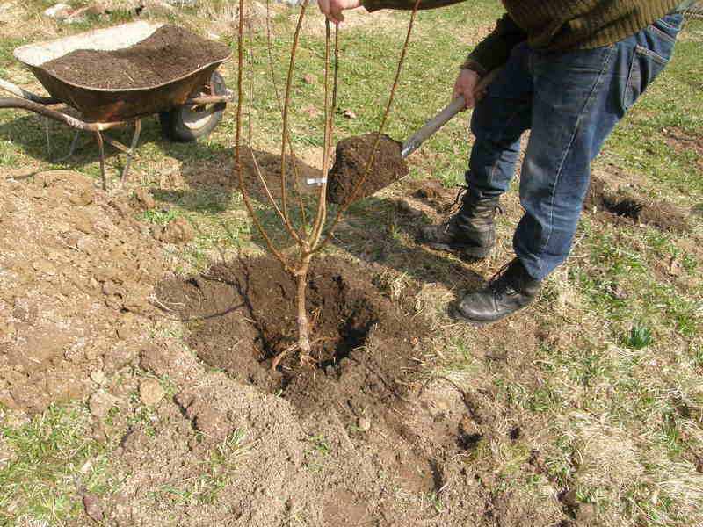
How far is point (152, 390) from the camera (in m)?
2.047
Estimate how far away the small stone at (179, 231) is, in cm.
282.2
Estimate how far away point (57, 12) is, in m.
6.137
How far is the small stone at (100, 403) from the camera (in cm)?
200.2
